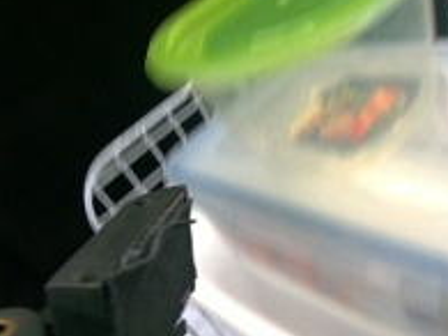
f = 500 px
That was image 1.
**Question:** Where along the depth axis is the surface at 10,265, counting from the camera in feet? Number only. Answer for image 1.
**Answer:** 4.2

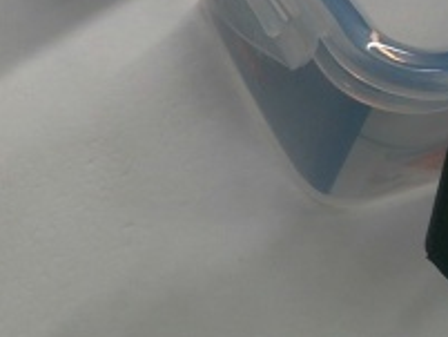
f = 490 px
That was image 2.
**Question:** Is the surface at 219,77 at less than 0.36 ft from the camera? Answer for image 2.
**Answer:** no

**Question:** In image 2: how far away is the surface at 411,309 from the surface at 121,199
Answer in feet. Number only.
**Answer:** 0.3

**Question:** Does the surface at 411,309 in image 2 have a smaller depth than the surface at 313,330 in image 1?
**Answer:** yes

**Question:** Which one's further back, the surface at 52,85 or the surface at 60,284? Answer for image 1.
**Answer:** surface at 52,85

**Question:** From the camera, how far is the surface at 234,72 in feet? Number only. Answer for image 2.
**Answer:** 0.6

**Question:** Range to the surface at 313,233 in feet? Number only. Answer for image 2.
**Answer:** 0.5

